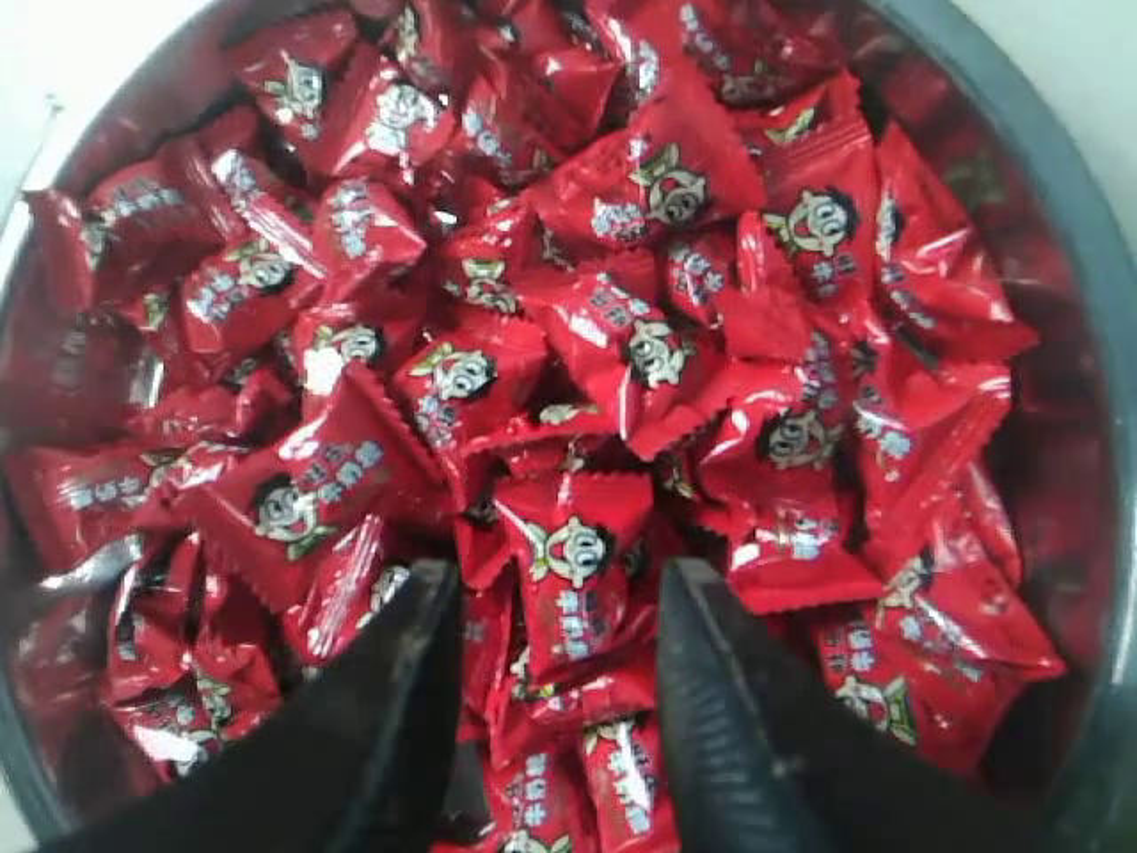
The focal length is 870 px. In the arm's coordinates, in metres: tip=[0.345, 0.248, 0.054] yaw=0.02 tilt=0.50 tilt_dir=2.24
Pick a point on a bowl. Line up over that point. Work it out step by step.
Bowl: at (1063, 454)
Going straight down, the gripper lands at: (635, 570)
Error right in the picture ≈ 0.071 m
Error up in the picture ≈ 0.025 m
Picture right, in the arm's axes = (cos(yaw), sin(yaw)) = (cos(0.02), sin(0.02)) = (1.000, 0.020)
Picture up, in the arm's axes = (-sin(yaw), cos(yaw)) = (-0.020, 1.000)
Move = error right · picture right + error up · picture up = 0.071 · (1.000, 0.020) + 0.025 · (-0.020, 1.000) = (0.070, 0.026) m
New position = tip + move = (0.345, 0.248) + (0.070, 0.026) = (0.415, 0.274) m
Distance to move = √(0.070² + 0.026²) = 0.075 m
Already lined up (within 0.02 m)? 0.075 ≥ 0.02, so no
